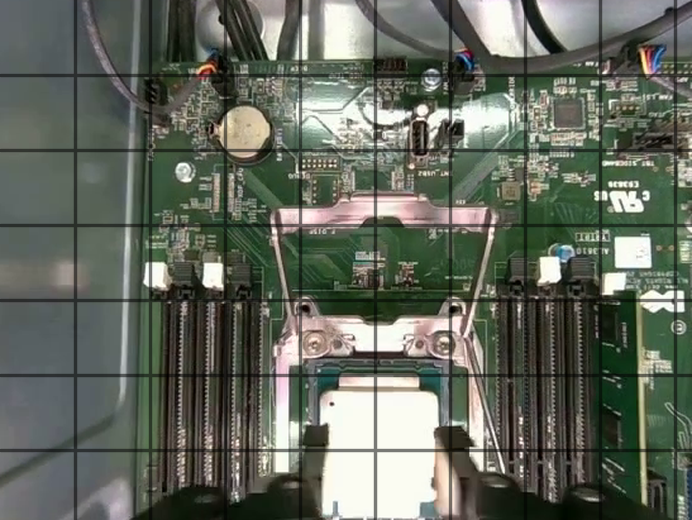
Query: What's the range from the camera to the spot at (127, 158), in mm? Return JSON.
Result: {"value_mm": 185}
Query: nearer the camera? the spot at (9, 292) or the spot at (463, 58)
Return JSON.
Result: {"value": "spot at (9, 292)"}
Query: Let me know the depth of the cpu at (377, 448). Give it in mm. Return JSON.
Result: {"value_mm": 176}
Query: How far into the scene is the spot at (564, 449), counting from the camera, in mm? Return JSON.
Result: {"value_mm": 179}
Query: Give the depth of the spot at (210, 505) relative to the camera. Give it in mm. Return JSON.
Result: {"value_mm": 103}
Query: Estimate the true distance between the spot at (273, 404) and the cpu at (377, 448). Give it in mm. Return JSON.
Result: {"value_mm": 41}
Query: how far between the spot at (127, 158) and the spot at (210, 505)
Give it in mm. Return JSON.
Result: {"value_mm": 132}
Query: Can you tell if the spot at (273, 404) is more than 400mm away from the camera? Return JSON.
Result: {"value": false}
